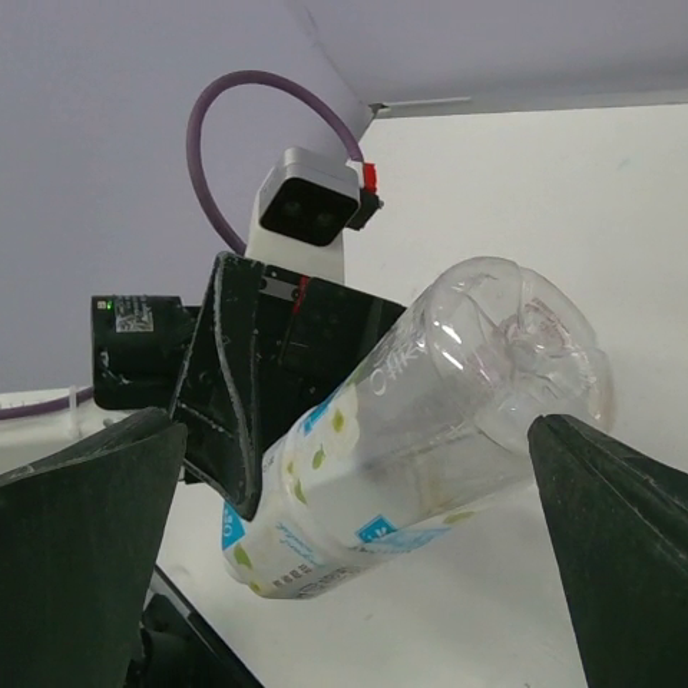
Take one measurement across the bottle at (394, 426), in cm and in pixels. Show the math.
Actual size: about 5.6 cm
Opposite edges: (355, 369), (459, 522)
Apparent size = sqrt((459 - 355)^2 + (522 - 369)^2) = 185 px
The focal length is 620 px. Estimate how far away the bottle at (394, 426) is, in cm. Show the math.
Depth = focal length * actual size / apparent size = 620 * 5.6 / 185 = 18.8 cm
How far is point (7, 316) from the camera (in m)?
0.711
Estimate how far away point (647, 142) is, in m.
0.626
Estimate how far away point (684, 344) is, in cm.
50.5
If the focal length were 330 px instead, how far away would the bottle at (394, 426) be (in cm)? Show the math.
Depth = focal length * actual size / apparent size = 330 * 5.6 / 185 = 10.0 cm
